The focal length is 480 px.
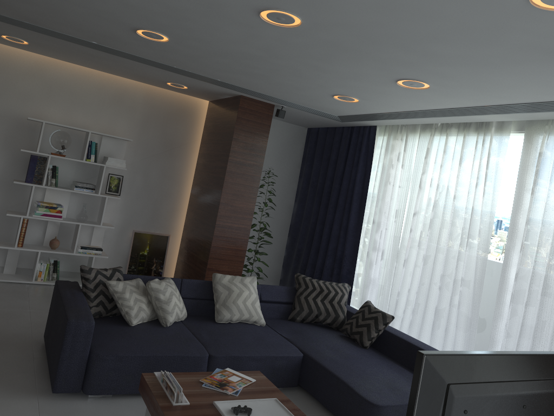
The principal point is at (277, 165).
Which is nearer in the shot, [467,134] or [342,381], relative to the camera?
[342,381]

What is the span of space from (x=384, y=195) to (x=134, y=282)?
9.99 feet

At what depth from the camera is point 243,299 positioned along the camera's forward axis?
4.31 meters

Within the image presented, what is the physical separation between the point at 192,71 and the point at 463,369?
418 cm

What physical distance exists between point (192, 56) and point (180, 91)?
2.01 meters

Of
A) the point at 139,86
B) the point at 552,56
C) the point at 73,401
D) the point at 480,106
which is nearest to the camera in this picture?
the point at 552,56

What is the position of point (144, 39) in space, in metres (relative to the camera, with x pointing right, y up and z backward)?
(-1.08, 1.02, -3.88)

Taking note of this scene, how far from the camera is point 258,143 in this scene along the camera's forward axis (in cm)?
567

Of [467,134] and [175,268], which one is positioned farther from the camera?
[175,268]

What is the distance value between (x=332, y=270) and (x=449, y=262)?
1.80m

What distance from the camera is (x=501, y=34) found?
244cm

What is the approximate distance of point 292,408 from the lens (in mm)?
2760

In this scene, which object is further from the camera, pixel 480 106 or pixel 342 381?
pixel 480 106

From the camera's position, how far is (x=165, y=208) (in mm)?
6352

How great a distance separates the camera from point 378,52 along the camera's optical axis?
10.1ft

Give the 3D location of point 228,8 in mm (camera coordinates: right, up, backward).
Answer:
(-290, 924, -2827)

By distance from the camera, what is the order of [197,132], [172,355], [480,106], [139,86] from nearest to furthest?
[172,355], [480,106], [139,86], [197,132]

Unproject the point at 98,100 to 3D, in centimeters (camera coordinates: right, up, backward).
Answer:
(-219, 80, -588)

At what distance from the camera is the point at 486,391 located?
1.03 metres

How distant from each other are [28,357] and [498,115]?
4.21m

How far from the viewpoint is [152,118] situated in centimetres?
621

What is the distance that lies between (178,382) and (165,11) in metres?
2.25

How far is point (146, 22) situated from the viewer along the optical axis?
3413mm
